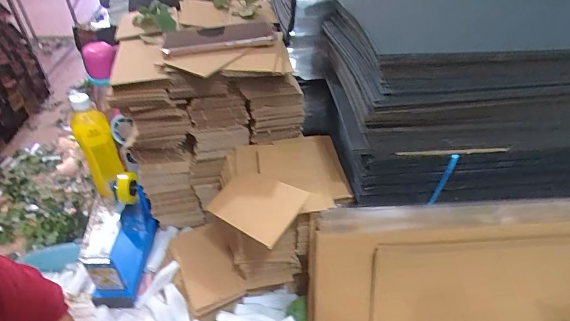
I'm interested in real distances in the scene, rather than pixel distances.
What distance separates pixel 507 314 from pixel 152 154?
57.2 cm

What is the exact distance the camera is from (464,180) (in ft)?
1.478

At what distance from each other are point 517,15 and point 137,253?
2.715ft

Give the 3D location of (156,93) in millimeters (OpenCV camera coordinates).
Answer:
(-181, -95, 487)

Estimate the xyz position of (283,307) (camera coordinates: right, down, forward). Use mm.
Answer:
(-2, 231, 541)

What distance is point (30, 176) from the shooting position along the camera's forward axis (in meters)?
2.017

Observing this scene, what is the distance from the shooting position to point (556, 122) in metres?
0.411

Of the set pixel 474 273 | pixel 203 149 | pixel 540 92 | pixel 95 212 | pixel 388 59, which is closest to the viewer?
pixel 388 59

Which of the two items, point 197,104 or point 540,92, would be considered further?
point 197,104

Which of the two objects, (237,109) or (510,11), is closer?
(237,109)

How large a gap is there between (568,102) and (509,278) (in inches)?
9.46

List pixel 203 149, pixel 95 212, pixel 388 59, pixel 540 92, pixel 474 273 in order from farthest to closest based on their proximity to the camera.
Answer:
pixel 95 212, pixel 203 149, pixel 474 273, pixel 540 92, pixel 388 59

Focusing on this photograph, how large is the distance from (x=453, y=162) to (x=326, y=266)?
0.703 ft

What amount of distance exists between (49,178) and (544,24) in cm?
235.0

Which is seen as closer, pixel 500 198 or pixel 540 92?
pixel 540 92

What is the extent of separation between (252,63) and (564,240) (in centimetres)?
49.4

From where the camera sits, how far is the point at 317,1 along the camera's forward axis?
0.546m

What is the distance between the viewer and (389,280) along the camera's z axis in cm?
46.0

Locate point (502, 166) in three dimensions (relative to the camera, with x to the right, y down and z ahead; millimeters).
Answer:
(281, 7, 445)

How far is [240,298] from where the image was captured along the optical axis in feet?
1.753

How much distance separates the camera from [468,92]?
1.195 ft

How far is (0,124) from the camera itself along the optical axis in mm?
2046

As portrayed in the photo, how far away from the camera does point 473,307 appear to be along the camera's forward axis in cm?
47.3
